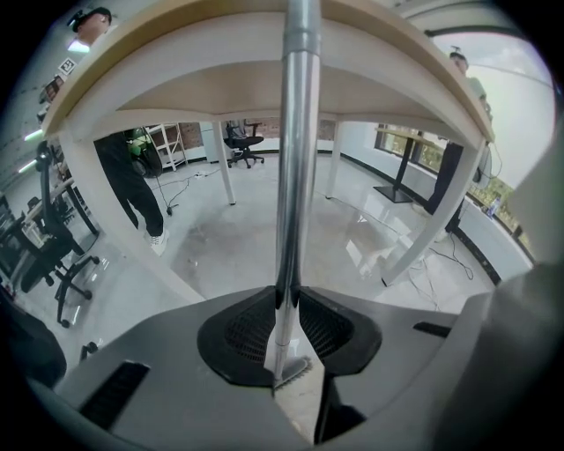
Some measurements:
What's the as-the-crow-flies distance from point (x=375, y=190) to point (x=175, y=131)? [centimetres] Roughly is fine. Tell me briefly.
About 382 centimeters, straight-line.

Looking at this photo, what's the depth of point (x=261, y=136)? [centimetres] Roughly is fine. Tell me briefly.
Roughly 191 centimeters from the viewpoint.

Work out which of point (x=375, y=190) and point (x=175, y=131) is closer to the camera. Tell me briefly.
Point (x=375, y=190).

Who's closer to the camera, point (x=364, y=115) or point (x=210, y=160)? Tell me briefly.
Pretty sure it's point (x=364, y=115).

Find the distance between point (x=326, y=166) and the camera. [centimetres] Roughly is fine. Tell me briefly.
Point (x=326, y=166) sits about 202 centimeters away.

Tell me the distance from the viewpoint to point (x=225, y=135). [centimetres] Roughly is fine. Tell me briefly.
It's roughly 170 centimeters from the lens.

